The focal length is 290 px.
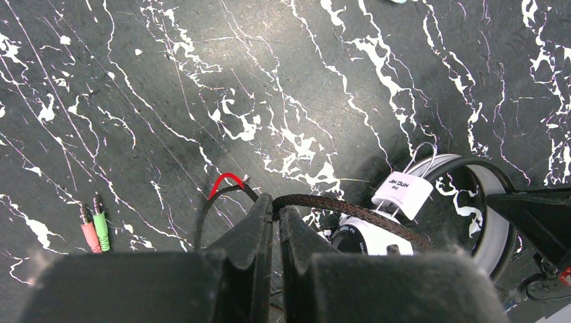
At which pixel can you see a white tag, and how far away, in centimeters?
[402, 192], 24.1 centimeters

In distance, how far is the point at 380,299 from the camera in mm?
31

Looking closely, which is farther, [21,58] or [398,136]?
[398,136]

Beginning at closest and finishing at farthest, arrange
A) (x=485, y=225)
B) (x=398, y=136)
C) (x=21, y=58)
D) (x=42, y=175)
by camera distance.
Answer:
(x=21, y=58) < (x=42, y=175) < (x=398, y=136) < (x=485, y=225)

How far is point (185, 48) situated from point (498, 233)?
0.356 m

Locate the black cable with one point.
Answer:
(357,212)

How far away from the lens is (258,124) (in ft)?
0.821

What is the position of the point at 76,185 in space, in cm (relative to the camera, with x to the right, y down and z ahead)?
(-16.6, 1.7, 23.5)

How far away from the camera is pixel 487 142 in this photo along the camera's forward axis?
0.988 ft

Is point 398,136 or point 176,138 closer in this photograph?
point 176,138

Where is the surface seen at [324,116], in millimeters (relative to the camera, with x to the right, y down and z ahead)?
(40, -43, 260)

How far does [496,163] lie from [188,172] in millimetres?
318

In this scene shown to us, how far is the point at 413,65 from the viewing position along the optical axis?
0.263 m

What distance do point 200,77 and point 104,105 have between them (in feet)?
0.252

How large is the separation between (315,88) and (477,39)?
0.531 feet

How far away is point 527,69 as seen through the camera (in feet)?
0.939

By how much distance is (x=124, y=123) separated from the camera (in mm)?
230

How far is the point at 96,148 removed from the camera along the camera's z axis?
231mm

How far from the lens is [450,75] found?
272mm
